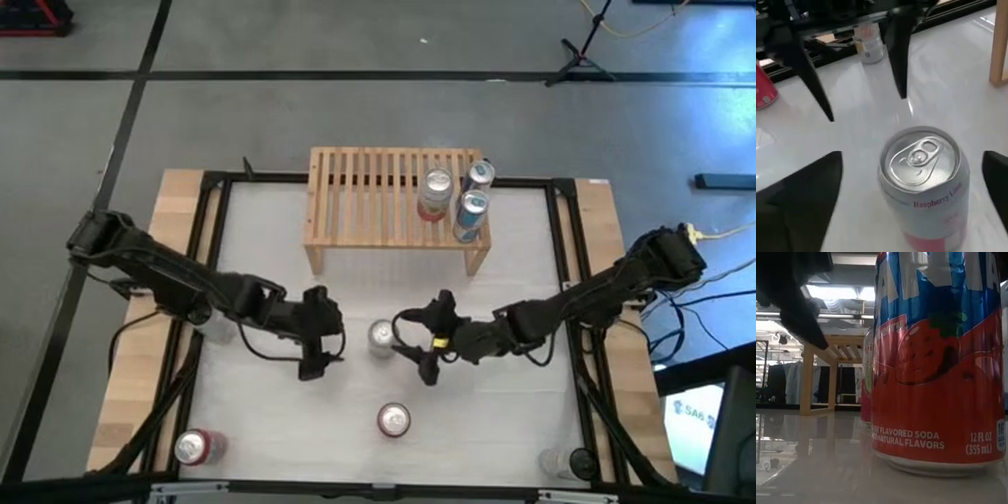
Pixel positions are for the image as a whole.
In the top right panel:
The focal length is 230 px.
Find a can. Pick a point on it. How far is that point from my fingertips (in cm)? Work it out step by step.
Where the fingertips would meet: pixel (913, 164), depth ≈ 10.9 cm
Can: pixel (924, 185), depth ≈ 13.5 cm
Ahead = object depth - fingertip depth = 13.5 - 10.9 = 2.6 cm
Right of the fingertips ≈ 0.9 cm
Down from the fingertips ≈ 1.7 cm
Distance = √(ahead² + right² + down²) = √(2.6² + 0.9² + 1.7²) = 3.2 cm
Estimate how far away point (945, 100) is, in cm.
36.4
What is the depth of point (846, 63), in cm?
51.9
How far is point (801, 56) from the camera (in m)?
0.192
